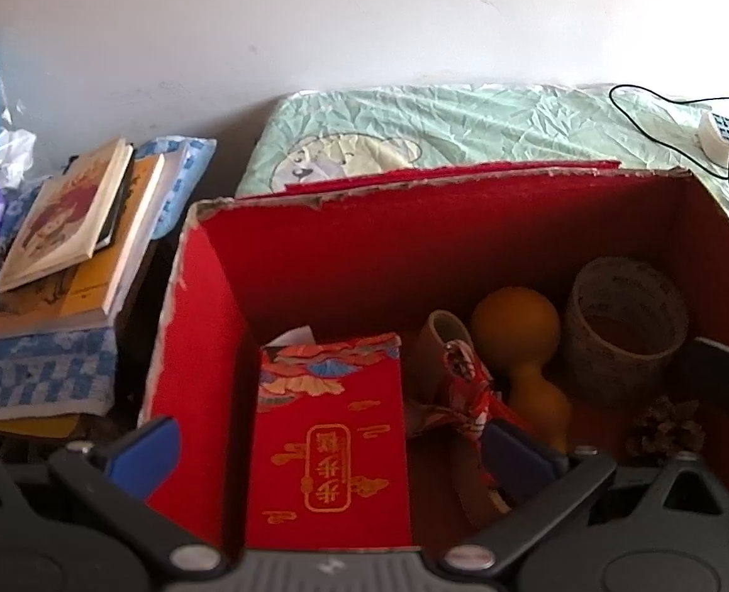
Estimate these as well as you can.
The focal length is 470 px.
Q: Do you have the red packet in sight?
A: Yep
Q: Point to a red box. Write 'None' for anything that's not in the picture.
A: (x=219, y=330)
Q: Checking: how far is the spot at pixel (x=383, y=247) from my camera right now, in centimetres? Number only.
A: 25.8
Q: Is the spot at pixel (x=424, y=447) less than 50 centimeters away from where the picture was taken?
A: Yep
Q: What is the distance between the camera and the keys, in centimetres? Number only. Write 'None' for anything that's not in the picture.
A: None
